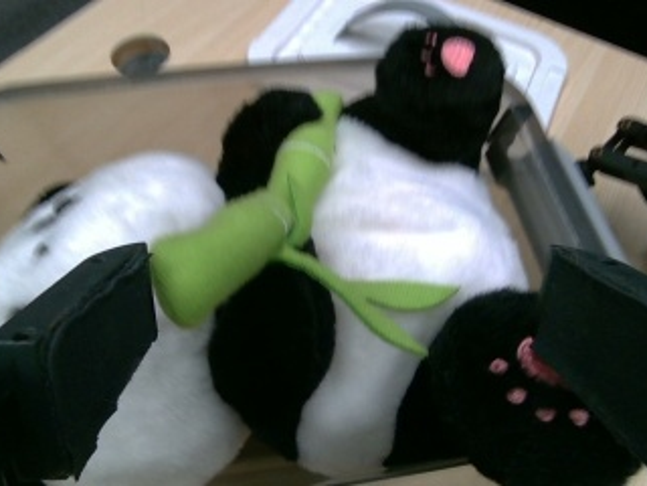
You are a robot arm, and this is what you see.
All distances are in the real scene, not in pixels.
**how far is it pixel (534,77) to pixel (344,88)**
Straight line: 26.0 centimetres.

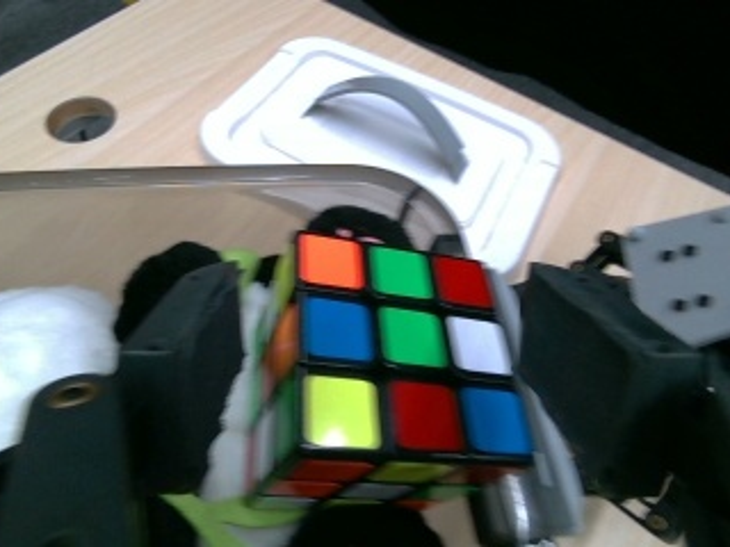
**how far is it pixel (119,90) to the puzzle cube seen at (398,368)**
Straight line: 36.7 centimetres.

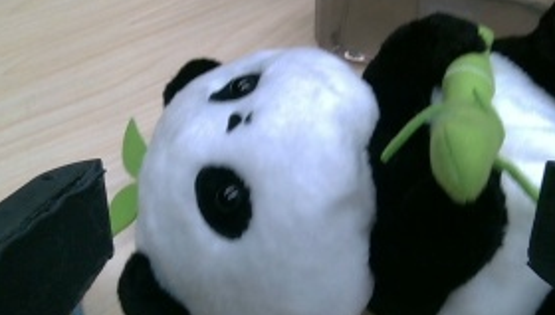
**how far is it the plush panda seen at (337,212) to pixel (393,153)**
Straight line: 2.9 centimetres.

